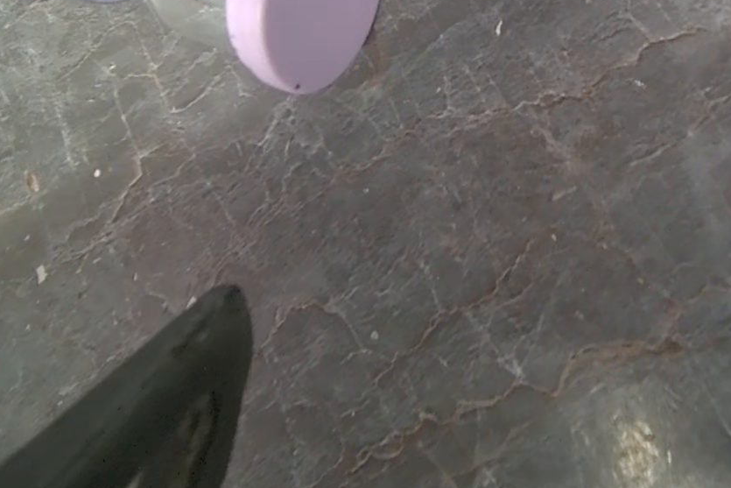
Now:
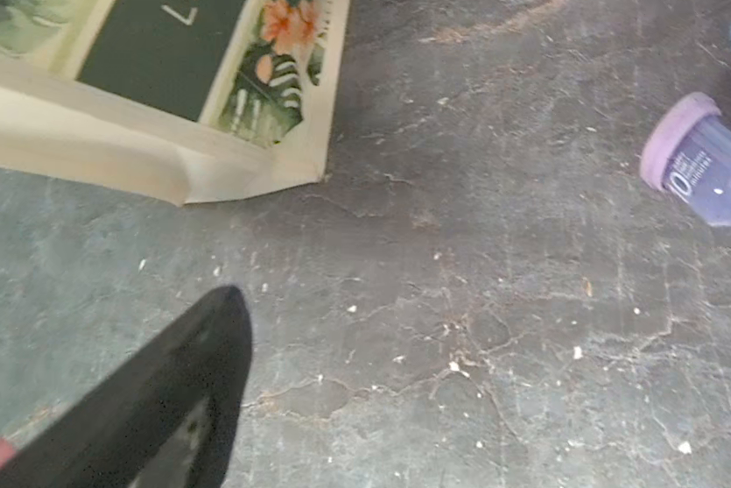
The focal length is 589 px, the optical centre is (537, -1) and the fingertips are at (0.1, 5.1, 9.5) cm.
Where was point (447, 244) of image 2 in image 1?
out of view
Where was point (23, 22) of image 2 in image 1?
out of view
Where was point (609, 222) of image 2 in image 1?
[36, 78]
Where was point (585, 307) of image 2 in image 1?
[35, 210]
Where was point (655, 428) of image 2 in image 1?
[153, 305]
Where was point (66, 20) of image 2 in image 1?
out of view
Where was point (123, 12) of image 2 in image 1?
out of view
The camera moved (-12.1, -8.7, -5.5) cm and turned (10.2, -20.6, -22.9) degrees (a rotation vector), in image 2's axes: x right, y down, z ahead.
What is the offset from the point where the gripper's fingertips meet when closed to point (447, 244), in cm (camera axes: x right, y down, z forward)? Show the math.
Same point in image 1: out of view, so can't triangulate
Estimated depth ≈ 30.9 cm
Right of the camera ≈ -4.7 cm
Down from the camera ≈ 12.0 cm
Offset = (right, down, depth) - fingertips = (-4.7, 12.0, 30.9) - (0.1, 5.1, 9.5) = (-4.8, 6.9, 21.4) cm
If I closed now, would that point be between the fingertips? no
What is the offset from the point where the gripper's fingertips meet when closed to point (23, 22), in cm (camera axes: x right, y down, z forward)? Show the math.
Same point in image 1: out of view, so can't triangulate
Estimated depth ≈ 24.3 cm
Right of the camera = (x - centre x) * depth / focal length = (23 - 537) * 24.3 / 589 = -21.2 cm
Down from the camera = (y - centre y) * depth / focal length = (22 - (-1)) * 24.3 / 589 = 0.9 cm
Offset = (right, down, depth) - fingertips = (-21.2, 0.9, 24.3) - (0.1, 5.1, 9.5) = (-21.3, -4.2, 14.8) cm
If I closed now, would that point be between the fingertips? no
